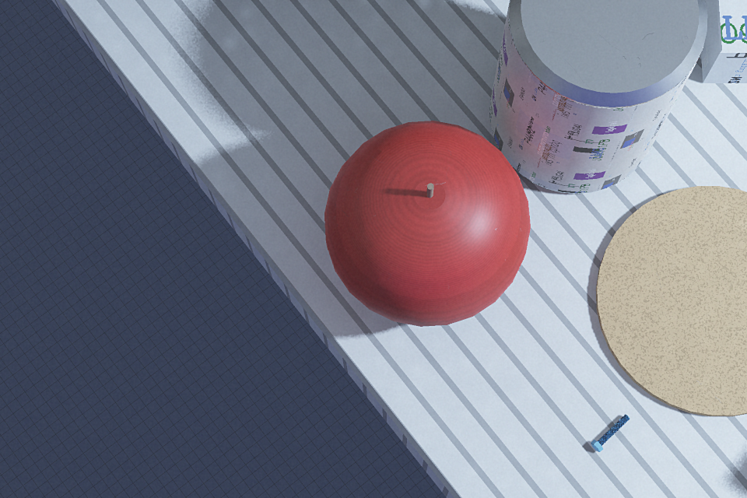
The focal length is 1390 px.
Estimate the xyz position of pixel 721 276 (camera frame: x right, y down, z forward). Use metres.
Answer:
(0.149, 0.012, 0.597)

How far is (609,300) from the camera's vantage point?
23.42 inches

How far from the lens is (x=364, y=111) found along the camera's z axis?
62.4 centimetres

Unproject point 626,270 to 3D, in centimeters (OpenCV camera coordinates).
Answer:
(10.8, 0.9, 59.8)

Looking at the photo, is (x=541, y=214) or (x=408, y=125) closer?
(x=408, y=125)

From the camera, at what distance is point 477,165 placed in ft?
1.773

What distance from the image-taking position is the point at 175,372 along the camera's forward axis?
140.8 centimetres

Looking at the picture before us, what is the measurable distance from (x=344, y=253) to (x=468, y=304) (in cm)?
5.3

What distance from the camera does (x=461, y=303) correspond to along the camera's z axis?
1.787 feet

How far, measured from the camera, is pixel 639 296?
59.5 cm

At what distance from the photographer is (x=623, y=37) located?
0.513 meters

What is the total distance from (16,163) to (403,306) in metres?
1.010

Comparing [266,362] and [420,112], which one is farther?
[266,362]

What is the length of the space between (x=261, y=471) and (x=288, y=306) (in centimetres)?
16.9

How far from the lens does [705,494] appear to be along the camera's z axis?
576mm

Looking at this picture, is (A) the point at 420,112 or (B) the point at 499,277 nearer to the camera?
(B) the point at 499,277

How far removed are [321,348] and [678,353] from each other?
2.777 feet
